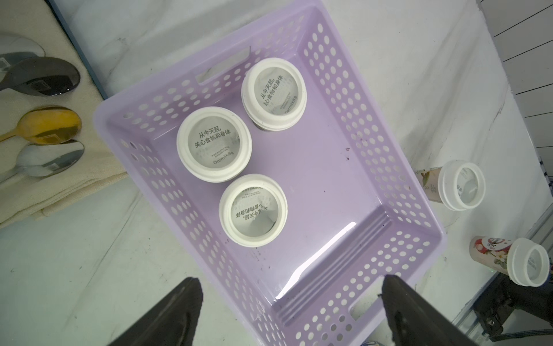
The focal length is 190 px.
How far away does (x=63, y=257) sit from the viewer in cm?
21.8

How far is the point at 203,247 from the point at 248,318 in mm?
79

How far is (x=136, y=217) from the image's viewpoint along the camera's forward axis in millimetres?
236

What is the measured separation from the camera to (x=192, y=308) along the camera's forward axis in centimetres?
8.9

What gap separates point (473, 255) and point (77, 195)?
0.62 meters

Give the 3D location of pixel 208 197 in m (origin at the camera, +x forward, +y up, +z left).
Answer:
(0.255, -0.029, 0.100)

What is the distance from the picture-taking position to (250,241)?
19.1 cm

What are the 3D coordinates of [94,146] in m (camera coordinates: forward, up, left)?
(0.213, 0.028, 0.209)

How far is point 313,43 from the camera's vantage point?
0.24m

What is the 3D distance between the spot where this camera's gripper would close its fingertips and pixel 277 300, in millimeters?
219

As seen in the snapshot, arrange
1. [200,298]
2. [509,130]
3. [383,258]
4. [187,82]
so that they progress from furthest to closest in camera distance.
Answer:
[509,130], [383,258], [187,82], [200,298]

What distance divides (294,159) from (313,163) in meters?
0.03

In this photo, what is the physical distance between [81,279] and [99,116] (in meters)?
0.19

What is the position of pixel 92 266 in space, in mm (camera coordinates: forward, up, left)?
(225, -101, 224)

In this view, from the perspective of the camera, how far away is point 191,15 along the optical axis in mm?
253

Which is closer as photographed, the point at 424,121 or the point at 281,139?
the point at 281,139

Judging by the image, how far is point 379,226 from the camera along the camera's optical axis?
327 mm

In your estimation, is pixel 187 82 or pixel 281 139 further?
pixel 281 139

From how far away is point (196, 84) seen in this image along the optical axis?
19.9 centimetres

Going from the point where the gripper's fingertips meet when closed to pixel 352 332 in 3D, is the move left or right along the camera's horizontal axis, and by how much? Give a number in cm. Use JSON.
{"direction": "right", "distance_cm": 7.9}

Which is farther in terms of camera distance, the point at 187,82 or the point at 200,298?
the point at 187,82

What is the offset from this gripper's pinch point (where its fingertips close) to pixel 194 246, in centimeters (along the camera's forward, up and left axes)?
(8.6, -1.3, 8.5)

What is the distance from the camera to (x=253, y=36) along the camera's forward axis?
0.19m

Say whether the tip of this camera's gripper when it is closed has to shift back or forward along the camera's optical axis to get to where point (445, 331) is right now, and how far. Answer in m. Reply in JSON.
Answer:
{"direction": "back", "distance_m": 0.035}

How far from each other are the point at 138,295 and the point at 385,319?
374 mm

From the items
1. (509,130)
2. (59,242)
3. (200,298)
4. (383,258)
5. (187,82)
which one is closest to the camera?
(200,298)

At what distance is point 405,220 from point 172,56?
39.2 cm
